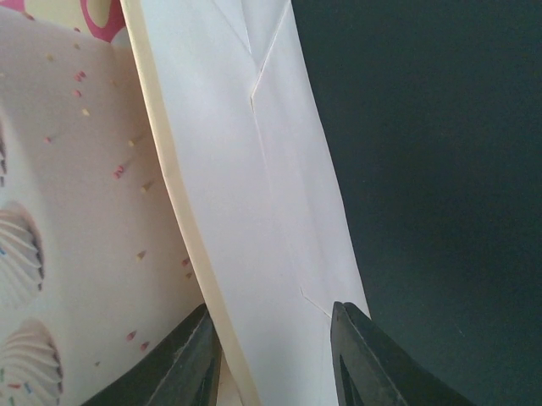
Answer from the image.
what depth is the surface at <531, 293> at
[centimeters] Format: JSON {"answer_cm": 18.3}
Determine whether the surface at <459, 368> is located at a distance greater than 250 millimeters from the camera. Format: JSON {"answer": false}
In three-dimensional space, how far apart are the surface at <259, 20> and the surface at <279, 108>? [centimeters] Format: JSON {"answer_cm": 4.5}
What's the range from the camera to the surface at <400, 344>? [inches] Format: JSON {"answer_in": 7.0}
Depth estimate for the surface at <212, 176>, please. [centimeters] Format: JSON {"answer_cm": 9.9}
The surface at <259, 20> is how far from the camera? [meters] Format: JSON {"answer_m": 0.163}
